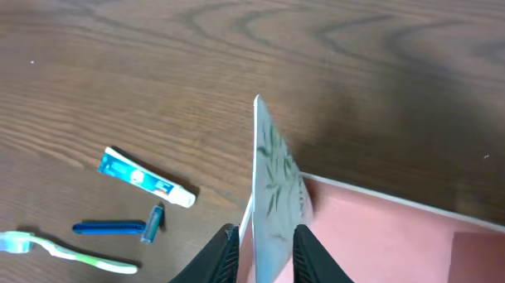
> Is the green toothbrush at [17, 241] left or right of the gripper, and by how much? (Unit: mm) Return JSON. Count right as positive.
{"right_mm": -304}
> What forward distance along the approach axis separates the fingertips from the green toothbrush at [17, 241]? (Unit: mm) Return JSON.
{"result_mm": 178}
